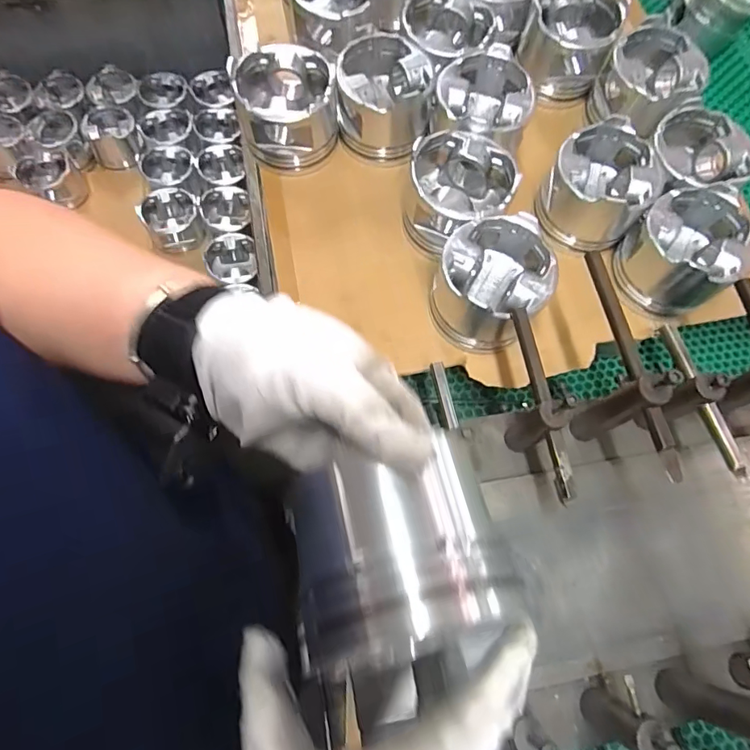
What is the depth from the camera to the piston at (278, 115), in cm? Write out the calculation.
Opposite edges: (284, 43), (284, 171)
Real span across the line of sight ≈ 13.3 cm
Span in pixels = 171 - 43 = 128 px
Focal length ≈ 470 px
Distance from the camera = focal length · real span / span in pixels = 470 · 13.3 / 128 = 48.8 cm
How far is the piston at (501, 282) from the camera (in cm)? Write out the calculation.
Opposite edges: (493, 216), (493, 352)
Real span across the line of sight ≈ 12.6 cm
Span in pixels = 352 - 216 = 136 px
Distance from the camera = focal length · real span / span in pixels = 470 · 12.6 / 136 = 43.5 cm
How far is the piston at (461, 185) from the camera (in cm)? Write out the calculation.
Opposite edges: (439, 131), (438, 255)
Real span across the line of sight ≈ 12.3 cm
Span in pixels = √((439 - 438)² + (255 - 131)²) = 124 px
Distance from the camera = focal length · real span / span in pixels = 470 · 12.3 / 124 = 46.6 cm
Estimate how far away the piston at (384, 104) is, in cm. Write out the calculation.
Opposite edges: (382, 32), (382, 160)
Real span across the line of sight ≈ 13.8 cm
Span in pixels = 160 - 32 = 128 px
Distance from the camera = focal length · real span / span in pixels = 470 · 13.8 / 128 = 50.7 cm
